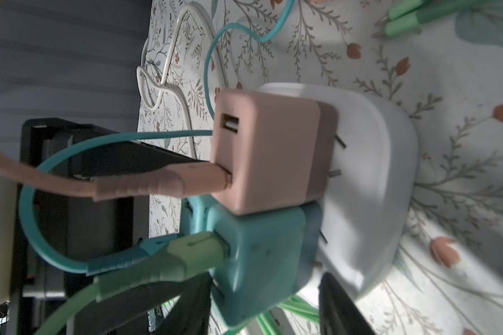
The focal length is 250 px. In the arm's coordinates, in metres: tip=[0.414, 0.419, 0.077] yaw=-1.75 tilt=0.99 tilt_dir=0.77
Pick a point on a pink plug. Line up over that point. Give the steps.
Pink plug: at (268, 152)
Where the gripper would land: (270, 282)
Gap right in the image ~ 0.010 m
Gap up in the image ~ 0.049 m
Image right, in the arm's axes = (cos(yaw), sin(yaw)) = (cos(-1.75), sin(-1.75)) = (-0.178, -0.984)
Image up, in the arm's axes = (-sin(yaw), cos(yaw)) = (0.984, -0.178)
Move = gap right * image right + gap up * image up = 0.010 * (-0.178, -0.984) + 0.049 * (0.984, -0.178) = (0.046, -0.019) m
New position = tip + move = (0.414, 0.419) + (0.046, -0.019) = (0.460, 0.400) m
Distance to move = sqrt(0.046**2 + (-0.019)**2) = 0.050 m
Lined up before moving (within 0.02 m)? 0.050 >= 0.02, so no
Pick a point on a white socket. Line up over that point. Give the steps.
White socket: at (373, 160)
Where the gripper would land: (270, 282)
Gap right in the image ~ 0.029 m
Gap up in the image ~ 0.045 m
Image right, in the arm's axes = (cos(yaw), sin(yaw)) = (cos(-1.75), sin(-1.75)) = (-0.178, -0.984)
Image up, in the arm's axes = (-sin(yaw), cos(yaw)) = (0.984, -0.178)
Move = gap right * image right + gap up * image up = 0.029 * (-0.178, -0.984) + 0.045 * (0.984, -0.178) = (0.039, -0.037) m
New position = tip + move = (0.414, 0.419) + (0.039, -0.037) = (0.453, 0.382) m
Distance to move = sqrt(0.039**2 + (-0.037)**2) = 0.054 m
Lined up before moving (within 0.02 m)? 0.054 >= 0.02, so no
